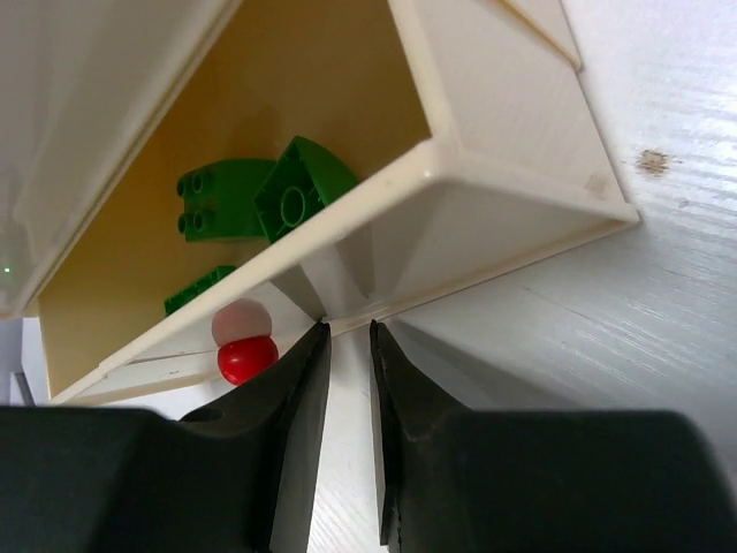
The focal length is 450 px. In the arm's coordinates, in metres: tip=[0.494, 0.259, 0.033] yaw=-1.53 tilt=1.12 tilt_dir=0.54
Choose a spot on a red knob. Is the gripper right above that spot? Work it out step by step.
Red knob: at (248, 358)
Spot straight below the gripper: (349, 333)
Offset right in the picture ~ -0.023 m
Offset up in the picture ~ -0.008 m
Picture right, in the arm's axes = (cos(yaw), sin(yaw)) = (cos(-1.53), sin(-1.53)) = (0.041, -0.999)
Picture up, in the arm's axes = (-sin(yaw), cos(yaw)) = (0.999, 0.041)
Move = offset right * picture right + offset up * picture up = -0.023 * (0.041, -0.999) + (-0.008) * (0.999, 0.041) = (-0.009, 0.023) m
Goal = tip + move = (0.494, 0.259) + (-0.009, 0.023) = (0.485, 0.282) m
Length of the move = sqrt((-0.009)**2 + 0.023**2) = 0.025 m
Lined up (within 0.02 m)? 0.025 >= 0.02, so no
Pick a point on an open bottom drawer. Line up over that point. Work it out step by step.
Open bottom drawer: at (461, 161)
Spot straight below the gripper: (349, 333)
Offset right in the picture ~ 0.080 m
Offset up in the picture ~ 0.029 m
Picture right, in the arm's axes = (cos(yaw), sin(yaw)) = (cos(-1.53), sin(-1.53)) = (0.041, -0.999)
Picture up, in the arm's axes = (-sin(yaw), cos(yaw)) = (0.999, 0.041)
Move = offset right * picture right + offset up * picture up = 0.080 * (0.041, -0.999) + 0.029 * (0.999, 0.041) = (0.032, -0.079) m
Goal = tip + move = (0.494, 0.259) + (0.032, -0.079) = (0.526, 0.180) m
Length of the move = sqrt(0.032**2 + (-0.079)**2) = 0.085 m
Already lined up (within 0.02 m)? 0.085 >= 0.02, so no
